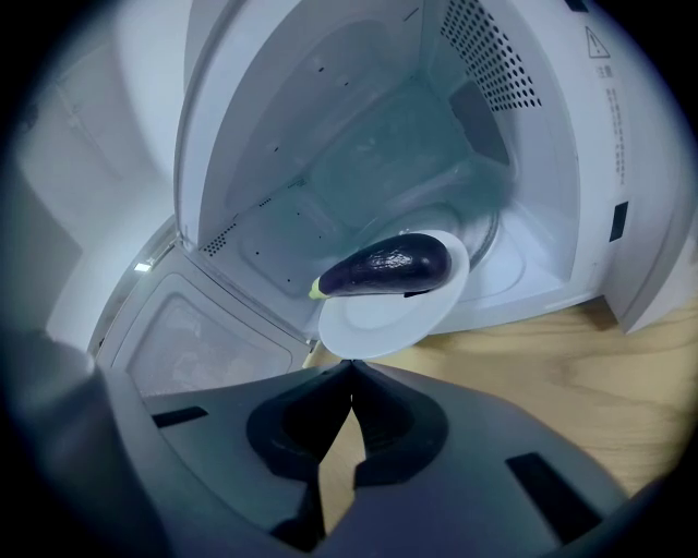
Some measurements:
Are the camera and pixel 268,266 separated by more than 430mm? True or false?
Answer: False.
Say which is more distant from the camera: pixel 399,252 or pixel 401,194.
Answer: Pixel 401,194.
Relative to pixel 361,347, how far back does pixel 309,149 sit? A rough figure will do.
Answer: 99mm.
Distance of pixel 388,176 from camera < 100mm? True or false?
Answer: False.
How far away does pixel 408,286 sit from the point where this was shot? A rough figure will do.
Answer: 112mm.
Estimate the real-world distance between pixel 401,194 and pixel 388,176. A rough figure will do.
Answer: 45mm.
